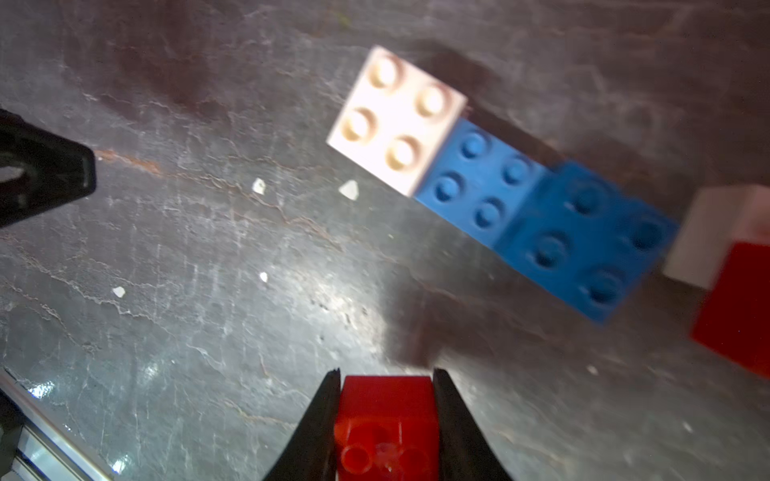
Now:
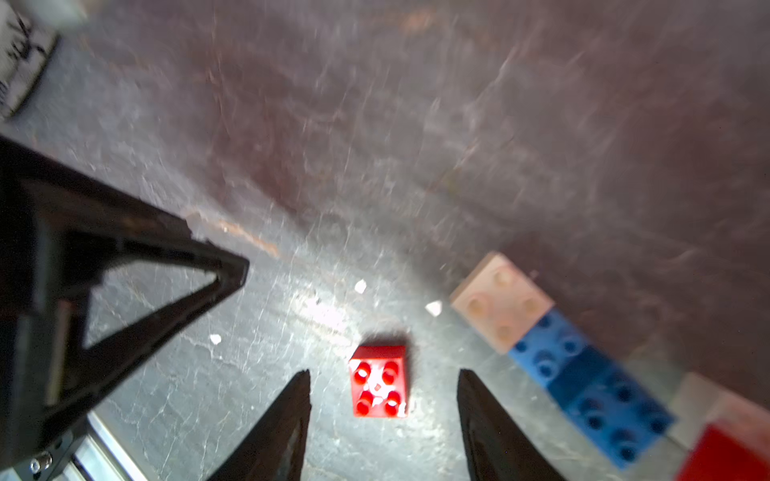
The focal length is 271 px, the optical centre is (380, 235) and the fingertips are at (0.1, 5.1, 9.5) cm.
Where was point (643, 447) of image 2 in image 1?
[627, 281]
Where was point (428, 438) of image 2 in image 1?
[370, 356]
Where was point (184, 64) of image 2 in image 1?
out of view
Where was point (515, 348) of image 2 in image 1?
[433, 192]
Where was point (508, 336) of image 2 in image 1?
[408, 163]
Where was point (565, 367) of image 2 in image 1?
[516, 210]
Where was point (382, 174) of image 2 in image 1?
[256, 30]
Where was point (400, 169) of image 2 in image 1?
[276, 16]
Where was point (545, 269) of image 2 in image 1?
[480, 95]
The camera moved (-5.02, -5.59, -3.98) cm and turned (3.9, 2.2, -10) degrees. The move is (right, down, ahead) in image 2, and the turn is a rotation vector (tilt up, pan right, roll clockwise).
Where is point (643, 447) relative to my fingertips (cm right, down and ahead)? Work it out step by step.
Match in image 1: (627, 281)
Lens distortion: small, but non-square pixels can throw off triangulation
Depth by eye ≈ 11.3 cm
Right of the camera ≈ 11.0 cm
Down from the camera ≈ 8.3 cm
From the fingertips = (right, down, depth) - fingertips = (11.0, 8.3, 11.3) - (0.1, 5.1, 9.5) = (10.9, 3.2, 1.8) cm
Between the fingers? no
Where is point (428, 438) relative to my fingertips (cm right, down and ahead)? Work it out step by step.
Match in image 1: (370, 356)
Lens distortion: small
Corrected for the turn = (370, 356) rotated by (-3.9, -2.2, 10) degrees = (336, 375)
Parallax in x = 336 - 428 = -92 px
Pixels from centre = 336 - 380 = -44 px
Depth = (focal length × move right - pixels from centre × move ahead) / parallax = (271 × (-5.02) - (-44) × (-3.98)) / (-92) = (-1360.42 - 175.12) / (-92) = -1535.54 / (-92) = 16.7 cm
Right of the camera ≈ 3.0 cm
Down from the camera ≈ 11.7 cm
From the fingertips = (right, down, depth) - fingertips = (3.0, 11.7, 16.7) - (0.1, 5.1, 9.5) = (2.9, 6.6, 7.2) cm
Between the fingers? no
